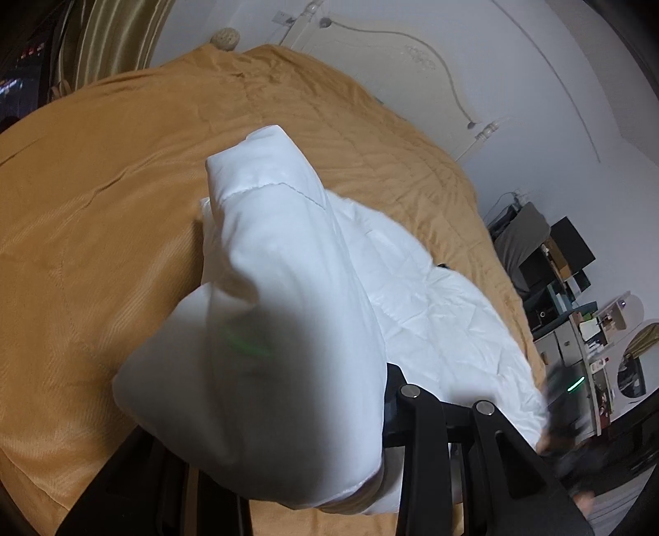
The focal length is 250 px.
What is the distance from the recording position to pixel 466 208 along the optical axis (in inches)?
41.07

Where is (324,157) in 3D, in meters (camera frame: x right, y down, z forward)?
(-0.010, -0.268, 0.523)

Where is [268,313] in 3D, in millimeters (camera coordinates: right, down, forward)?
(-16, 10, 66)

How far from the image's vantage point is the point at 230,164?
0.09 m

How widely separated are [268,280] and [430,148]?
4.833 feet

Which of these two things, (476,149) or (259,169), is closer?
(259,169)

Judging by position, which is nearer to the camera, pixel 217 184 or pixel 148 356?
pixel 148 356

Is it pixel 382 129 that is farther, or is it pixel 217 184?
pixel 382 129

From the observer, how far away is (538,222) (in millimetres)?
1270

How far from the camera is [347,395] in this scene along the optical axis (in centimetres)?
6.2

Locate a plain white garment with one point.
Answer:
[288,288]

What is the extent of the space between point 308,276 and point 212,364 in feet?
0.13

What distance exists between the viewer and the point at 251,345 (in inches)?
2.52

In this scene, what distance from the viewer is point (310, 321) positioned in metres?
0.07

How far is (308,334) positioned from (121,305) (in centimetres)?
19.9

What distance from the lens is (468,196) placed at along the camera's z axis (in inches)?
47.87

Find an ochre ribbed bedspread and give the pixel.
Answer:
(103, 185)

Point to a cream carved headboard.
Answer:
[391,54]

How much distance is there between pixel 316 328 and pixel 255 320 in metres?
0.02

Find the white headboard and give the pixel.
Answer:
(370,49)

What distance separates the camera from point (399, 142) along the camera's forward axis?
3.448 ft
